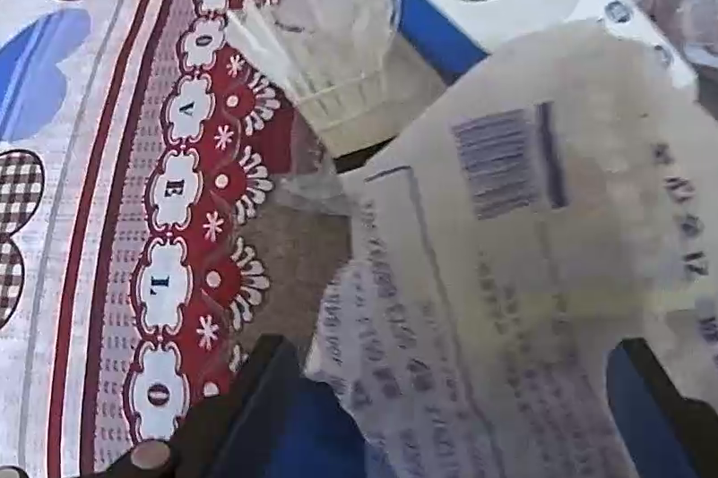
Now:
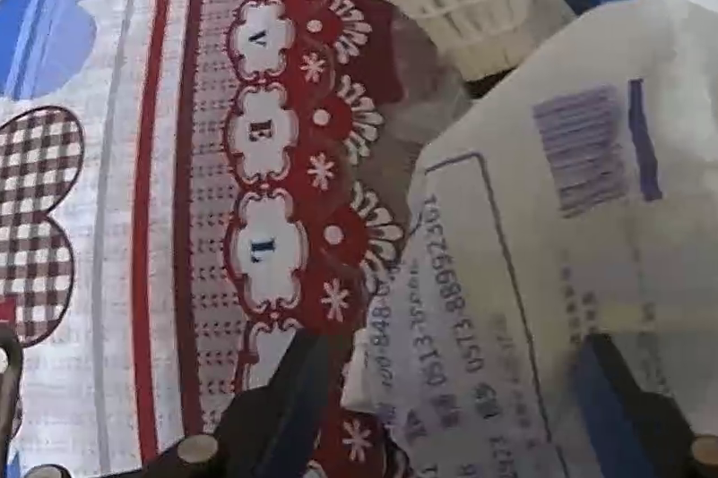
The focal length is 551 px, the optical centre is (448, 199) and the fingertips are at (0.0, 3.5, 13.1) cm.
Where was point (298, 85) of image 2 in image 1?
[209, 152]
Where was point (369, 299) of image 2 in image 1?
[236, 333]
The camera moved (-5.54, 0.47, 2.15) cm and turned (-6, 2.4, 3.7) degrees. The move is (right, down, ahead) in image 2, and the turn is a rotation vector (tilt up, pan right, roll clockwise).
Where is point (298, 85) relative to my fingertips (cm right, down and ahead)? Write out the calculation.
Match in image 1: (209, 152)
Lens distortion: too large to triangulate
Depth ≈ 17.6 cm
Right of the camera ≈ -5.0 cm
Down from the camera ≈ -3.8 cm
Offset = (right, down, depth) − fingertips = (-5.0, -3.8, 17.6) − (0.0, 3.5, 13.1) = (-5.0, -7.3, 4.5) cm
Between the fingers? no
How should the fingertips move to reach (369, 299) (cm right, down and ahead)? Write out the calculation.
Match in image 1: (236, 333)
Lens distortion: too large to triangulate
Depth ≈ 15.3 cm
Right of the camera = (x − centre x) × depth ÷ focal length = (369 − 448) × 15.3 ÷ 551 = -2.2 cm
Down from the camera = (y − centre y) × depth ÷ focal length = (299 − 199) × 15.3 ÷ 551 = 2.8 cm
Offset = (right, down, depth) − fingertips = (-2.2, 2.8, 15.3) − (0.0, 3.5, 13.1) = (-2.2, -0.7, 2.2) cm
Between the fingers? no
